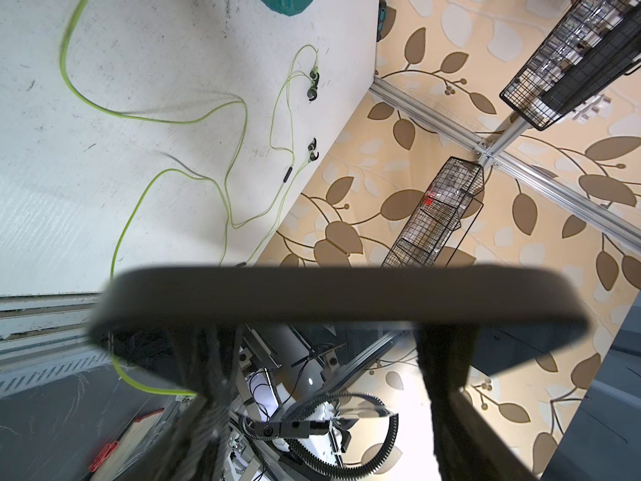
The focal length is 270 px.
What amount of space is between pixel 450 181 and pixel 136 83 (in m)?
0.633

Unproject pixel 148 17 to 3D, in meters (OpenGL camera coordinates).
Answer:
(-0.152, 0.186, -0.244)

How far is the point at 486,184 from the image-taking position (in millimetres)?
792

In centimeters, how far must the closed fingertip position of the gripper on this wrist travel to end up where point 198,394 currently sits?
4.3

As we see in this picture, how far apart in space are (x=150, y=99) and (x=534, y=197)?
3.091 ft

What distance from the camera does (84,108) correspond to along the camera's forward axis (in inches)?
9.51

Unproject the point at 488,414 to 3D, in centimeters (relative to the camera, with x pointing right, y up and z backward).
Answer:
(45.3, -43.7, -70.4)

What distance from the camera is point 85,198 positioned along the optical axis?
0.283 metres

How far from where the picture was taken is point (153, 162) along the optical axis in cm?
32.7

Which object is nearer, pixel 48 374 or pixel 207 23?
pixel 207 23

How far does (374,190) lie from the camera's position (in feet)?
2.758

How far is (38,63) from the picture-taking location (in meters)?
0.204

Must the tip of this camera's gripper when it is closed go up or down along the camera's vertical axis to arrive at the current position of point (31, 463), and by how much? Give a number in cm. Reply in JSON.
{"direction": "down", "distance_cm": 27.0}

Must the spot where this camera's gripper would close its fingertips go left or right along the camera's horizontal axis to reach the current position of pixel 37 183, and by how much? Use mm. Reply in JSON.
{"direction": "left", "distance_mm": 249}

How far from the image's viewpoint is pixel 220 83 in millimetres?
348

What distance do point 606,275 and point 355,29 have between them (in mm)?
892

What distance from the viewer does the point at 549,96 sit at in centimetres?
37.1

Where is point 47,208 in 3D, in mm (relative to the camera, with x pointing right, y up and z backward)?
(-255, 28, -260)

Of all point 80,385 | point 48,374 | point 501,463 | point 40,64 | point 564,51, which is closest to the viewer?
point 501,463

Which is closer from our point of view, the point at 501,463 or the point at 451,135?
the point at 501,463

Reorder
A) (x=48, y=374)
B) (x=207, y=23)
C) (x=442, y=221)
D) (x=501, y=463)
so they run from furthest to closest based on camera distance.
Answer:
(x=442, y=221) > (x=48, y=374) > (x=207, y=23) > (x=501, y=463)

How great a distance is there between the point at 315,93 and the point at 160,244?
1.294 feet

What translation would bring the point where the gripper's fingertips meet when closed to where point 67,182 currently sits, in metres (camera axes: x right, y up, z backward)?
(-0.242, 0.101, -0.167)

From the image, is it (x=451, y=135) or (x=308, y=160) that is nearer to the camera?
(x=308, y=160)

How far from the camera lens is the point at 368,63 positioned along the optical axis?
0.704 m

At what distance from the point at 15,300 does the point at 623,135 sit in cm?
98.7

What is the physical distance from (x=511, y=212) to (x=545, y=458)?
0.612 meters
